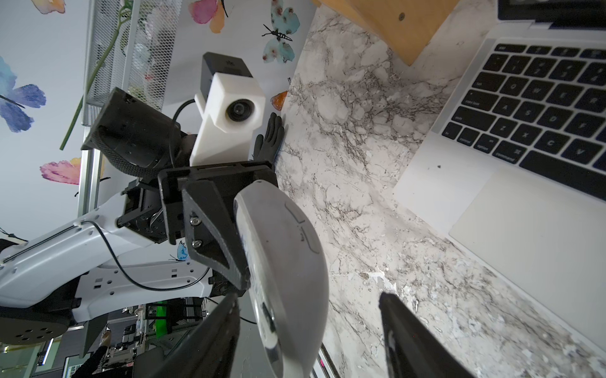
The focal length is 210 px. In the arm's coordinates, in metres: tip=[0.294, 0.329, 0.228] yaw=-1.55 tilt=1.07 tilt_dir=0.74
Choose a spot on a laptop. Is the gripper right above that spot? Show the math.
Laptop: pixel (503, 179)
Spot straight below the gripper: (315, 310)
Error right in the image ≈ 0.047 m
Error up in the image ≈ 0.088 m
Image right, in the arm's axes = (cos(yaw), sin(yaw)) = (cos(-1.55), sin(-1.55)) = (0.021, -1.000)
Image up, in the arm's axes = (-sin(yaw), cos(yaw)) = (1.000, 0.021)
Move = error right × image right + error up × image up = 0.047 × (0.021, -1.000) + 0.088 × (1.000, 0.021) = (0.089, -0.045) m
Goal = tip + move = (0.294, 0.329) + (0.089, -0.045) = (0.383, 0.284) m
Distance to move = √(0.089² + (-0.045)²) = 0.100 m
Lined up (within 0.02 m)? 0.100 ≥ 0.02, so no
